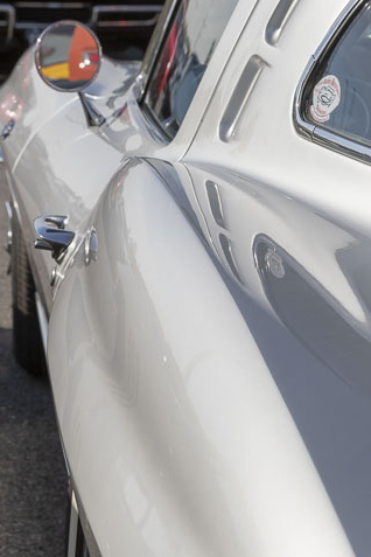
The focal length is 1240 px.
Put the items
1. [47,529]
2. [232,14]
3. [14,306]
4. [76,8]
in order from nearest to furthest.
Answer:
[232,14], [47,529], [14,306], [76,8]

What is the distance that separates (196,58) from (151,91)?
31 cm

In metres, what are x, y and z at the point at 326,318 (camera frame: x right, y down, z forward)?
(0.16, 0.04, 1.41)

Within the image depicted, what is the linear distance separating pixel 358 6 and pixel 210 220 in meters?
0.46

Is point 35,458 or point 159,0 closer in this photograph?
point 35,458

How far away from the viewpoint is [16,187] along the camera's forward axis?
327cm

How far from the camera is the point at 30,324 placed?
3.76 metres

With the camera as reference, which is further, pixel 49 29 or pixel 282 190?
pixel 49 29

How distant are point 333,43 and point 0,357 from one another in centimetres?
238

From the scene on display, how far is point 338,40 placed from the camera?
1.91 m

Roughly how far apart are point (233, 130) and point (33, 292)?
176 cm

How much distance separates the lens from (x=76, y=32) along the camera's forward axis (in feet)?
9.39

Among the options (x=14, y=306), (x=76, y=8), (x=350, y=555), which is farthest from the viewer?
(x=76, y=8)

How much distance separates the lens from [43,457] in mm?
3318

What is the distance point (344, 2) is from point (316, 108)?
17 centimetres

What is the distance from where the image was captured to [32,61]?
149 inches

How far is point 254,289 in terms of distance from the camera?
4.74 feet

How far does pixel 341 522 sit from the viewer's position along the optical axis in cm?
110

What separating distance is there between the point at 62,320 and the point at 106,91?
143 cm

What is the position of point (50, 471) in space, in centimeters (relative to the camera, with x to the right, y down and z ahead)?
(-35, 50, 323)

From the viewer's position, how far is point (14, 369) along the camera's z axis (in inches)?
155

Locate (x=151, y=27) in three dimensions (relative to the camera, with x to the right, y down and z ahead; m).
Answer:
(-0.24, -1.76, 8.65)

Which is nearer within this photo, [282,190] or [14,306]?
[282,190]
